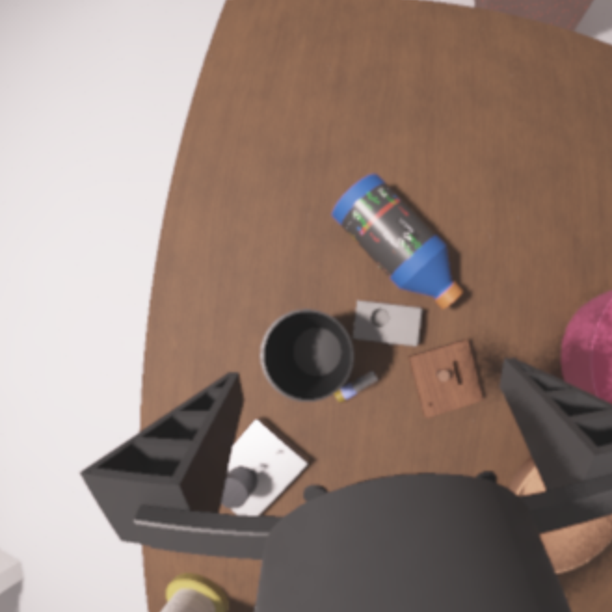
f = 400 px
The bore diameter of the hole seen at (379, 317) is 0.8 inches.
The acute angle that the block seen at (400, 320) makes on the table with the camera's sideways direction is 8°.
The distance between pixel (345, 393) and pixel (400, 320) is 4.0 inches.
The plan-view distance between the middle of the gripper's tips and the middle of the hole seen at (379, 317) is 1.5 inches.
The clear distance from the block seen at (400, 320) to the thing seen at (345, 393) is 1.3 inches.
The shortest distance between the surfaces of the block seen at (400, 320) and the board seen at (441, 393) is 0.4 inches.
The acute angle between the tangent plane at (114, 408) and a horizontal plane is 0°.
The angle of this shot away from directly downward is 9°.
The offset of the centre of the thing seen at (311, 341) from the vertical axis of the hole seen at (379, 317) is 3.2 inches.
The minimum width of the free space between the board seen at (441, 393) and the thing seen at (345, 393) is 1.6 inches.
